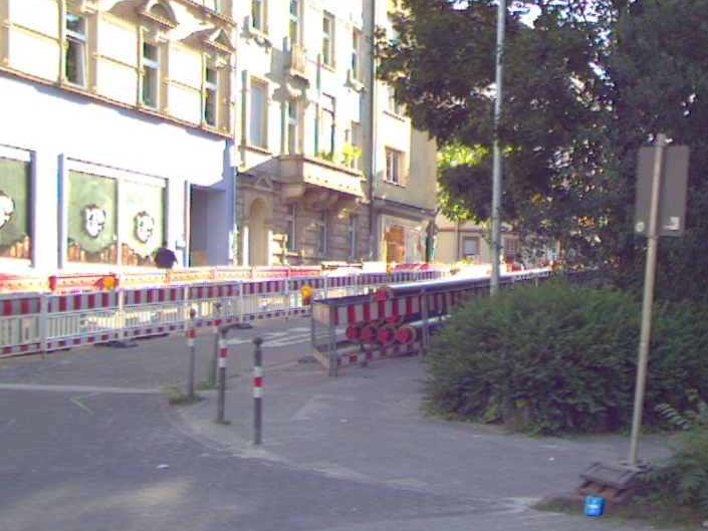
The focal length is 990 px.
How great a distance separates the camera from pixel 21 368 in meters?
15.0

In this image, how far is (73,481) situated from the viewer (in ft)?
24.7

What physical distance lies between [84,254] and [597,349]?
18.5 m

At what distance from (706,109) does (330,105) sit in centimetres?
2717

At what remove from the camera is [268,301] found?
24.2 m

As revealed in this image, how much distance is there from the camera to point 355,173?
42241 mm

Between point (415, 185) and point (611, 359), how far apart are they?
37.9 meters

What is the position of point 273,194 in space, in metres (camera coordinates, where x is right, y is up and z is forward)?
(-2.91, 2.47, 35.99)

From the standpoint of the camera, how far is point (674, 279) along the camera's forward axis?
508 inches

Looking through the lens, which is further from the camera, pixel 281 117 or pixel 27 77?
pixel 281 117

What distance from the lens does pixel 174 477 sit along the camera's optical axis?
7754 mm

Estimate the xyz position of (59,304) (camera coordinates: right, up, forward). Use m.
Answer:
(-5.14, -0.66, 17.29)

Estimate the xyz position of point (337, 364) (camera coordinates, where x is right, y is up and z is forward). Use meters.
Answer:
(-0.23, -1.44, 14.83)

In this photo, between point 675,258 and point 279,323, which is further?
point 279,323

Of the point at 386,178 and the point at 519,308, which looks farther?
the point at 386,178

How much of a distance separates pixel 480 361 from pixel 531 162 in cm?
483

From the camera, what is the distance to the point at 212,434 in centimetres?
973

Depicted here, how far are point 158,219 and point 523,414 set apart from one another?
67.3 feet

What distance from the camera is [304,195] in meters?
37.7

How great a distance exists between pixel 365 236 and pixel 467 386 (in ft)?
104

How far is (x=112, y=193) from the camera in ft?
91.1

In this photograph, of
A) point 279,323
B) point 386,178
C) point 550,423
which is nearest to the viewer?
point 550,423

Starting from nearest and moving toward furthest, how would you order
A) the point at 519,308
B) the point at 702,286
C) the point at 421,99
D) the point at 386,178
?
1. the point at 519,308
2. the point at 702,286
3. the point at 421,99
4. the point at 386,178
